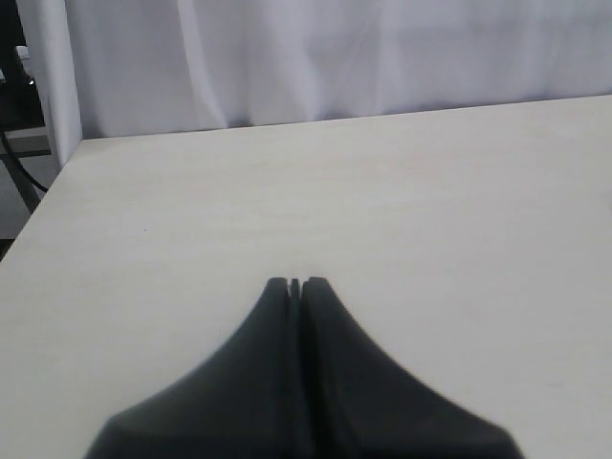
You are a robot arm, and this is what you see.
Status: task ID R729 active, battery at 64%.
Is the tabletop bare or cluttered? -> Mostly bare
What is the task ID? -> The task ID is R729.
How far back is the point @ x=43, y=76 relative to the point at x=475, y=289, as seen by the camera? A rough figure will do. Don't use digits. -> Two hundred thirty-seven millimetres.
Say the depth of the point at x=157, y=77. A rough figure will do. Don't use digits. -> Six hundred twenty-eight millimetres.
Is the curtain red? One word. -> No
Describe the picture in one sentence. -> Dark gripper fingers point over a pale, nearly empty tabletop, with a whitish curtain hanging behind it.
